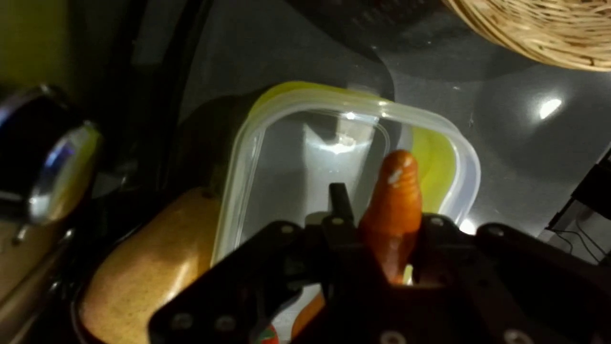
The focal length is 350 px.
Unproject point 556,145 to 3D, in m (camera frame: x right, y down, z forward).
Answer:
(0.177, -0.019, 0.248)

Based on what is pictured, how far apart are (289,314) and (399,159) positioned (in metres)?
0.20

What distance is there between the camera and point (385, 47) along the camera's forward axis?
0.20 m

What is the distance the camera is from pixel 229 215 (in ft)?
0.57

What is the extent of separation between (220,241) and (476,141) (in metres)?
0.18

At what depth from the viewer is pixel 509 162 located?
249mm

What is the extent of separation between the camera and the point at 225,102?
200mm

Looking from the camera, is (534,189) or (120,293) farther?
(534,189)

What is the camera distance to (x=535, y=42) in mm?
155

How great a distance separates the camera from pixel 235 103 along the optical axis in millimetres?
202

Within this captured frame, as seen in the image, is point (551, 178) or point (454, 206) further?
point (551, 178)

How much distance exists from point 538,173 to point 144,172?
271mm

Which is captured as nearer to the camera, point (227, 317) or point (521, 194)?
point (227, 317)

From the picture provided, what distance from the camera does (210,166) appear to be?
0.702ft

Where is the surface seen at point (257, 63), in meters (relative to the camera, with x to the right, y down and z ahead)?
(-0.027, -0.060, 0.194)

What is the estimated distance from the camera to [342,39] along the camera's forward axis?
19.7 centimetres
